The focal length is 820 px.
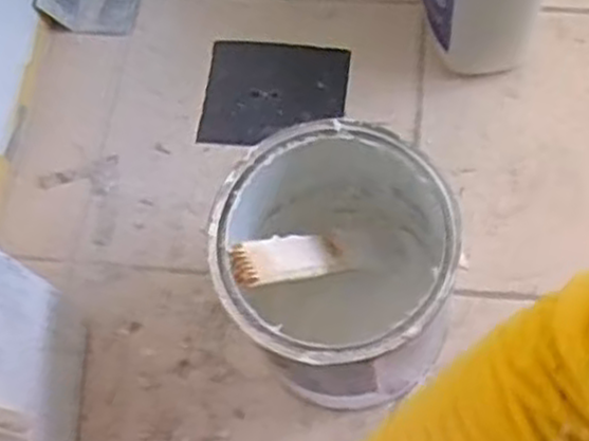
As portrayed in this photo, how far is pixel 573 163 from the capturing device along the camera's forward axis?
0.759 metres

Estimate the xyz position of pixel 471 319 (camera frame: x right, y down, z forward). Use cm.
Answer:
(15.6, 8.8, 72.3)

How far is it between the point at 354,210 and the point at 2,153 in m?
0.347

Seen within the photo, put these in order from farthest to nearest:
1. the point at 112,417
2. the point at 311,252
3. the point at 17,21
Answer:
the point at 17,21 → the point at 112,417 → the point at 311,252

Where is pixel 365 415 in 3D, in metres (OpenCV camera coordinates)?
(0.061, 0.163, 0.705)

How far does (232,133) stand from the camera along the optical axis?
2.692 feet

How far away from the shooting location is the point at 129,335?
0.760 meters

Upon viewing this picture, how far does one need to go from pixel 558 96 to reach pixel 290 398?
0.387 m

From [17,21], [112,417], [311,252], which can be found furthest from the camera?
[17,21]

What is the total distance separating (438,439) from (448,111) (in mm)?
460

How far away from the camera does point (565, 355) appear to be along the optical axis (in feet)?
1.204

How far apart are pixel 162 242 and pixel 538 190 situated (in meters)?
0.357

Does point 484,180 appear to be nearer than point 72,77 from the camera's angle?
Yes

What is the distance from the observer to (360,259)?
667 millimetres

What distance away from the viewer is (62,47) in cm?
86.1

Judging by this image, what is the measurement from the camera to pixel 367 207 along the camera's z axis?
28.60 inches

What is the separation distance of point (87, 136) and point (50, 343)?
0.236 m

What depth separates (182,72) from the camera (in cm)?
85.3

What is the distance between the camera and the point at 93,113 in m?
0.839

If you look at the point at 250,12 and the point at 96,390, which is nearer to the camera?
the point at 96,390

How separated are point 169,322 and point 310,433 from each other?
0.162 meters

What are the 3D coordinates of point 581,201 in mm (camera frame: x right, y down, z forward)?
(269, -17, 750)

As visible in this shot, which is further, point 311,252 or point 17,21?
point 17,21
